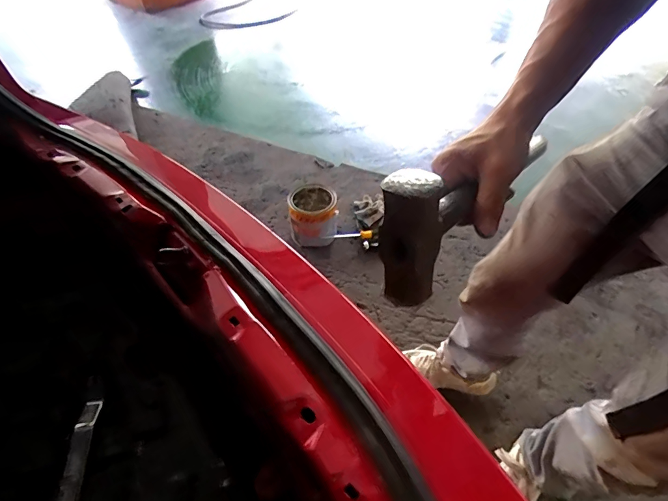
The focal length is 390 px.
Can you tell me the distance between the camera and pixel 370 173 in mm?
1690

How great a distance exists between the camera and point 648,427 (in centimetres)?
47.0

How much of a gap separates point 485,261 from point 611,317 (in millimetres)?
890

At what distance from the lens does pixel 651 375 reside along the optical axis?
0.499 meters

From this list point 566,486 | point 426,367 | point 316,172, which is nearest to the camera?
point 566,486

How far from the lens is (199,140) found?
1962 mm

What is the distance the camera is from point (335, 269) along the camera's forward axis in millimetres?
1291

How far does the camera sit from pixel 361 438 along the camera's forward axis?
1.127ft

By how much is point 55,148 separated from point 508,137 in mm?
749

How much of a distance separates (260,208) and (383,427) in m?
1.259

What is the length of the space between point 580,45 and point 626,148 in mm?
174

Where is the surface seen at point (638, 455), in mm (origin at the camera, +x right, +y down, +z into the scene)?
(377, 254, 484)

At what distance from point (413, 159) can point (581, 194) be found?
1323 mm

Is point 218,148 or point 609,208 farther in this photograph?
point 218,148

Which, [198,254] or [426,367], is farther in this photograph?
[426,367]

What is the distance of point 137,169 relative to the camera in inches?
25.83

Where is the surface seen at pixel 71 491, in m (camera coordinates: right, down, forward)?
(-0.301, 0.277, 0.448)

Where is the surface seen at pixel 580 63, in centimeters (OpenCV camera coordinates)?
(23.9, -18.1, 37.8)

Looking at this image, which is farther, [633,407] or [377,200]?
[377,200]

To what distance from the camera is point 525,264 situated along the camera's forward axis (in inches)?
22.36

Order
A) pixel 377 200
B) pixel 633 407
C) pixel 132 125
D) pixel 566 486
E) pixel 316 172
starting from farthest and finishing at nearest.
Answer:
pixel 132 125
pixel 316 172
pixel 377 200
pixel 566 486
pixel 633 407

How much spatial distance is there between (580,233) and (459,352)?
446mm

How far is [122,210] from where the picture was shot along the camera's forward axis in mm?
565
